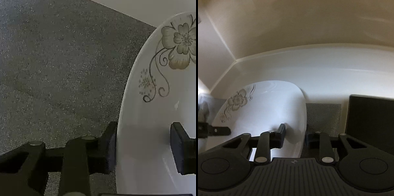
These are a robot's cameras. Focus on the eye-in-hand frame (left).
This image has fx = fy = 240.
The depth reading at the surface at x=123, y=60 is 193 mm.
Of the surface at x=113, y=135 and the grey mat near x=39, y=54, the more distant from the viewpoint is the grey mat near x=39, y=54.
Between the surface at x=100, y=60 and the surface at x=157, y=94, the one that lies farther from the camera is the surface at x=100, y=60.
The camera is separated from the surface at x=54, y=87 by 186 mm.
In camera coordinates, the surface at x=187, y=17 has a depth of 158 mm.
